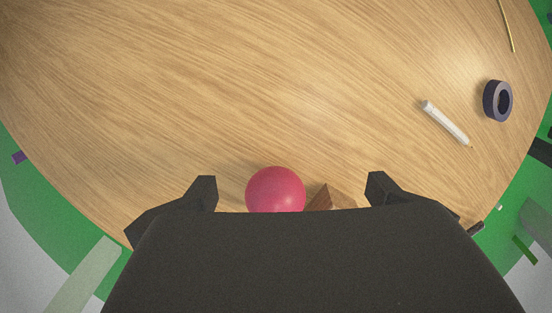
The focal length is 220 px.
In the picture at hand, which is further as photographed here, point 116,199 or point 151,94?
point 116,199

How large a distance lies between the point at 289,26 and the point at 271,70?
4.4 centimetres

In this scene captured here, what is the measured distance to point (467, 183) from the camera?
21.4 cm

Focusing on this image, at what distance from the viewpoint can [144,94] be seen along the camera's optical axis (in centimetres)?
19.5

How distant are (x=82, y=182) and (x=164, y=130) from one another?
206 millimetres

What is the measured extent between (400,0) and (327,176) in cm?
19.7

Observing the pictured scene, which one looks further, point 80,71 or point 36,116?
point 36,116

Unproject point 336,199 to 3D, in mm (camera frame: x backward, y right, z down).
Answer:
(-199, 58, 41)

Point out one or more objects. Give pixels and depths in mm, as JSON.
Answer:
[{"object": "ball", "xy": [275, 191], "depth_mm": 171}, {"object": "pencil", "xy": [445, 122], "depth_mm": 179}]

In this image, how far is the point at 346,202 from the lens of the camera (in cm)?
20.7

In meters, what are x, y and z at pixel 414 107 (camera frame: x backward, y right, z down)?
(-0.186, 0.141, -0.050)

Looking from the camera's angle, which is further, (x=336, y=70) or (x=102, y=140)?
(x=102, y=140)

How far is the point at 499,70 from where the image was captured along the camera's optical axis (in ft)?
0.504

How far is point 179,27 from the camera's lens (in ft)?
0.553

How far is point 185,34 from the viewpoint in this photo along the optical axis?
172 mm

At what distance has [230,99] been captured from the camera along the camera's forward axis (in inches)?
7.67

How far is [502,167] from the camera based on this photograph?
0.660ft

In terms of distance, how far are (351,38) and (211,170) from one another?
0.192 meters
